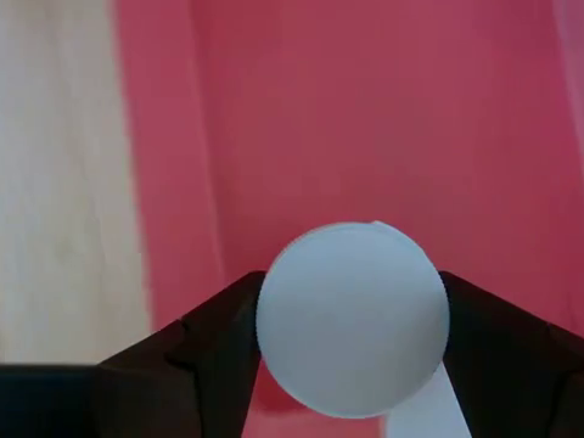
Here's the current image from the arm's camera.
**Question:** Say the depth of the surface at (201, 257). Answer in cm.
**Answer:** 17

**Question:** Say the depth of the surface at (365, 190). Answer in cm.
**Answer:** 17

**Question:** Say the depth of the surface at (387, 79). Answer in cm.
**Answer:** 18

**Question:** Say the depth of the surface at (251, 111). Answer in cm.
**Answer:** 17

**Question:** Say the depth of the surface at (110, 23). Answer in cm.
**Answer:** 18

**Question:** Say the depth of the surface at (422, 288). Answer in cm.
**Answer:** 9

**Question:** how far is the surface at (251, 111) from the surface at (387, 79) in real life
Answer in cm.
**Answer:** 6

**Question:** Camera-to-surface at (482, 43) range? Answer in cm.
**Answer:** 18

